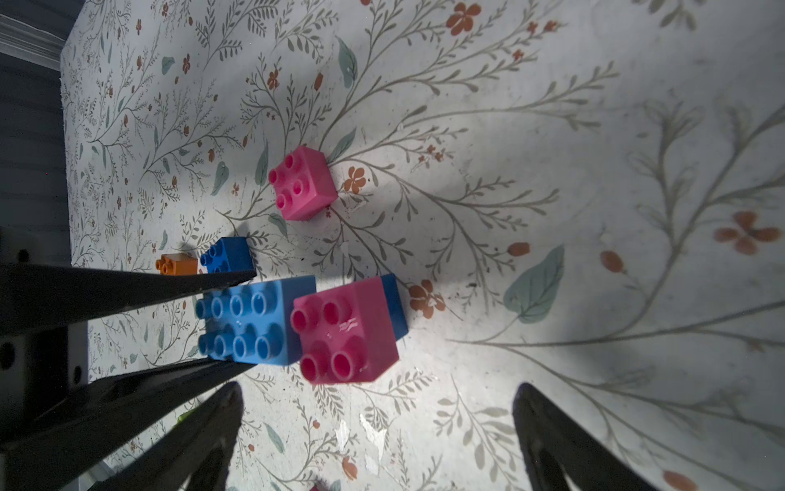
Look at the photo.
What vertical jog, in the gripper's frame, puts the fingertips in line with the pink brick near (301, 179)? 1.9 inches up.
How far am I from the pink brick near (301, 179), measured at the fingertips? 4.4 inches.
